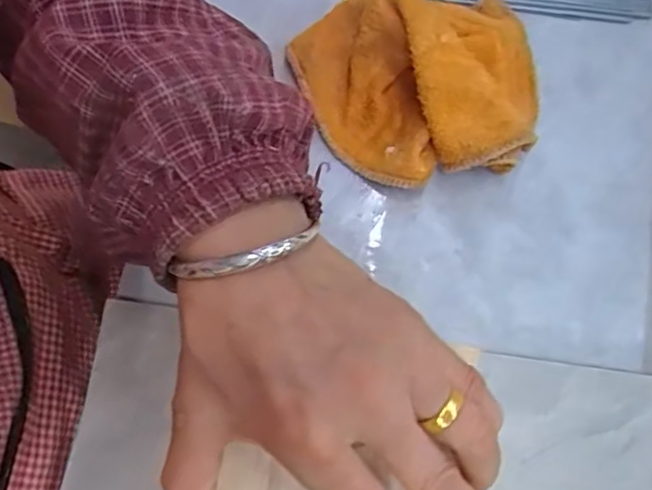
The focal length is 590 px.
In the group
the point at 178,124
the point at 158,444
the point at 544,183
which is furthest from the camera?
the point at 544,183

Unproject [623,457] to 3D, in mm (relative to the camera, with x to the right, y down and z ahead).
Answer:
(145, 103, 294)

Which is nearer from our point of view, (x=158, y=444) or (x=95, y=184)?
(x=95, y=184)

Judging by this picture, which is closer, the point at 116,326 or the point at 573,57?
the point at 116,326

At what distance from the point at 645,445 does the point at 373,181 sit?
0.613 ft

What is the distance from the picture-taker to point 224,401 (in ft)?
0.670

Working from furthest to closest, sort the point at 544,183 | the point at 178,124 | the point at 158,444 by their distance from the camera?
the point at 544,183 > the point at 158,444 > the point at 178,124

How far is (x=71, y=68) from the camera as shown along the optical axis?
18.9cm

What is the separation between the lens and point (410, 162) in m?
0.301

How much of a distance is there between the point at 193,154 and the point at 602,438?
23.9cm

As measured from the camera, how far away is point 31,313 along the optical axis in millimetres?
311

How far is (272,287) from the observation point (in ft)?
0.660

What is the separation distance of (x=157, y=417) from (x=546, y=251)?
0.216 m

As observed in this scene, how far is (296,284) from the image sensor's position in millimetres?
203

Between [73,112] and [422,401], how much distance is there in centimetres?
15.5

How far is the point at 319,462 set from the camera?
0.185 m

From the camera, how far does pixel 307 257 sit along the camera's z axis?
210mm

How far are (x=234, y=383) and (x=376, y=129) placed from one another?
0.175m

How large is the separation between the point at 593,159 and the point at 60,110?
10.55 inches

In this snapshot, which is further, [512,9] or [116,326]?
[512,9]

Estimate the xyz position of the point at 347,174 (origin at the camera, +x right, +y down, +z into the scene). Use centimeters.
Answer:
(1.2, -3.9, 32.4)

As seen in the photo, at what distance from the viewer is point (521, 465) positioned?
0.965ft

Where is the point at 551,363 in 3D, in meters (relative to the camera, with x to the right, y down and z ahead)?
(0.113, 0.060, 0.301)
